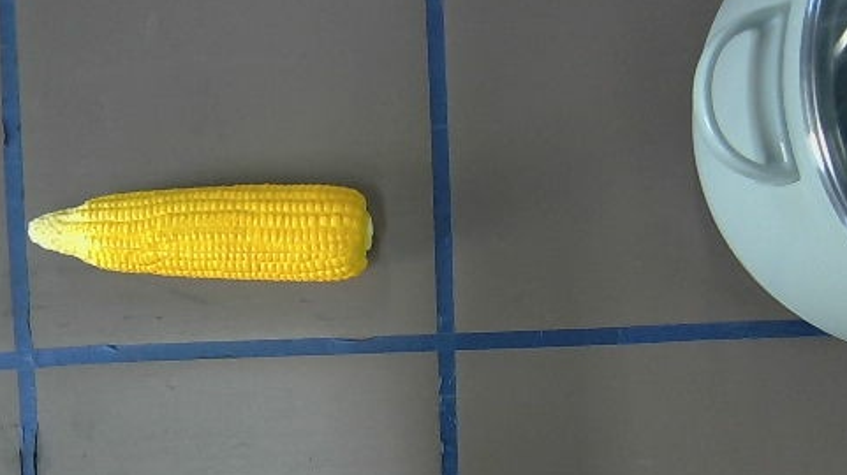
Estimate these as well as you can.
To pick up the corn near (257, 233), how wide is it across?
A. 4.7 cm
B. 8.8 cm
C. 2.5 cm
A
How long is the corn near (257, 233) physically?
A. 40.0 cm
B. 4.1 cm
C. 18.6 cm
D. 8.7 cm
C
